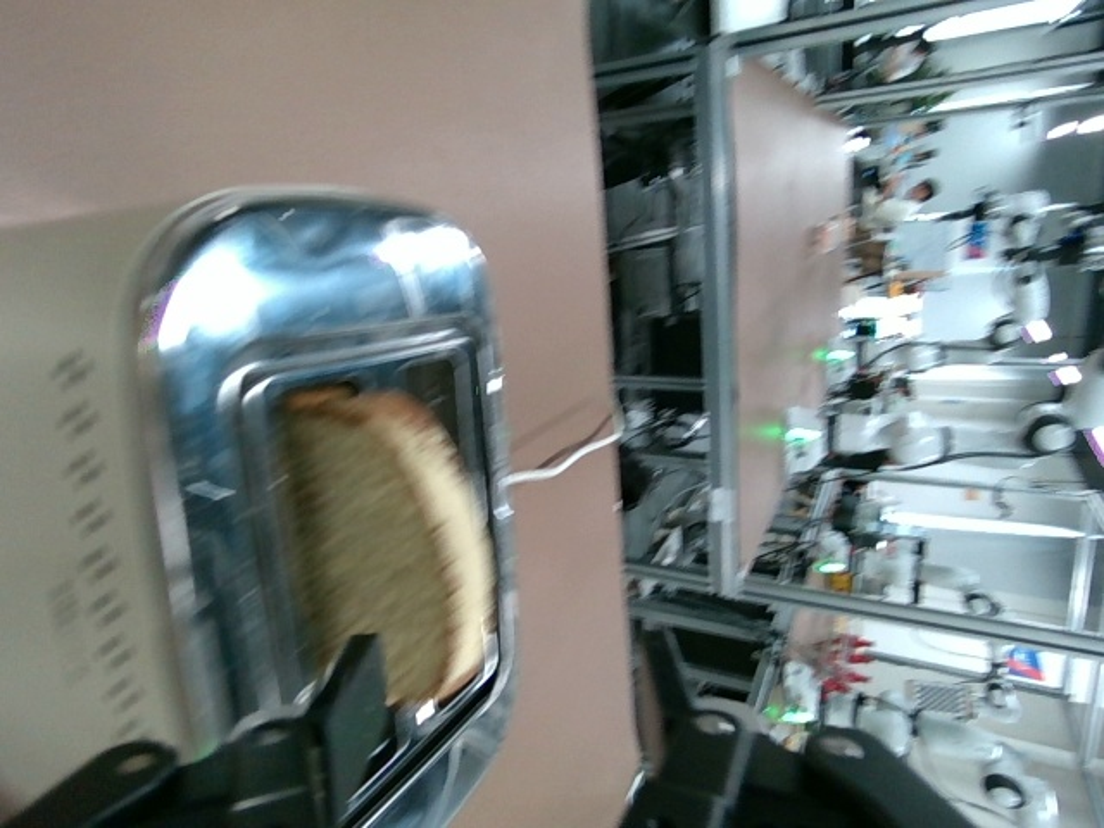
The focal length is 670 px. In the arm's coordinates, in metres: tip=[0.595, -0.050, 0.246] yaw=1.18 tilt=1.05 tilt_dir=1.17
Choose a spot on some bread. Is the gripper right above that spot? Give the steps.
Bread: at (392, 564)
Where the gripper would land: (305, 602)
Gap right in the picture ~ 0.014 m
Gap up in the picture ~ 0.011 m
Picture right, in the arm's axes = (cos(yaw), sin(yaw)) = (cos(1.18), sin(1.18)) = (0.381, 0.925)
Picture up, in the arm's axes = (-sin(yaw), cos(yaw)) = (-0.925, 0.381)
Move = gap right * picture right + gap up * picture up = 0.014 * (0.381, 0.925) + 0.011 * (-0.925, 0.381) = (-0.005, 0.017) m
Goal = tip + move = (0.595, -0.050) + (-0.005, 0.017) = (0.590, -0.033) m
Length of the move = sqrt((-0.005)**2 + 0.017**2) = 0.018 m
Lined up (within 0.02 m)? 0.018 < 0.02, so yes
